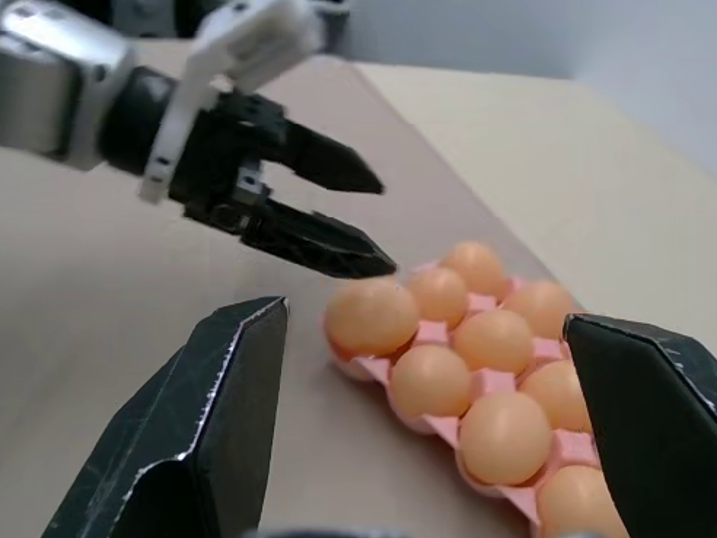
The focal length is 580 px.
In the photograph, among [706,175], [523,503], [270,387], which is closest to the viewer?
[270,387]

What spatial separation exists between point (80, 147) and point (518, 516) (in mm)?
259

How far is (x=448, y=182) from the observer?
522 mm

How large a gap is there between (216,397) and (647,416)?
0.055 meters

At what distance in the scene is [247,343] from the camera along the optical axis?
0.075 metres

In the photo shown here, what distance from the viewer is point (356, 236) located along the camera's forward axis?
27.9cm

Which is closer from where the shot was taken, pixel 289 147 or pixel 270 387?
pixel 270 387

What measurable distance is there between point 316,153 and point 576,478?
7.70 inches

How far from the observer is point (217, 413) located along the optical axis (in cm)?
6.4

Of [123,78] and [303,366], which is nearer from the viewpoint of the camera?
[123,78]

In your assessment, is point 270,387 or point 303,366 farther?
point 303,366

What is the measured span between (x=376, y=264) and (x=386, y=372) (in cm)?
5.4

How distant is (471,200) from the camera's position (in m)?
0.504

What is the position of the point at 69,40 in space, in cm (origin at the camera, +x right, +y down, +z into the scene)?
(-11.4, -9.1, 23.5)

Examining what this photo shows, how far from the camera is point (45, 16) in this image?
0.771ft

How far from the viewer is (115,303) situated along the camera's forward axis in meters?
0.323

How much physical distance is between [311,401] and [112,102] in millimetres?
168

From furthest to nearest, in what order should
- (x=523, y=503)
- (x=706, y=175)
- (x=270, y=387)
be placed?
(x=706, y=175)
(x=523, y=503)
(x=270, y=387)

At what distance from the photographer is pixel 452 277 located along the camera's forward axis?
1.070ft

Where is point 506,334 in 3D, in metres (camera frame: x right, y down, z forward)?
(0.077, 0.034, 0.293)

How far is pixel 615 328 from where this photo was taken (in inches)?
3.27

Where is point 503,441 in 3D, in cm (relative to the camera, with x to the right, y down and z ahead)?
(6.1, 7.3, 23.8)

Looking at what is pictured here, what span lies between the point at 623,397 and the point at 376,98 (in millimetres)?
613
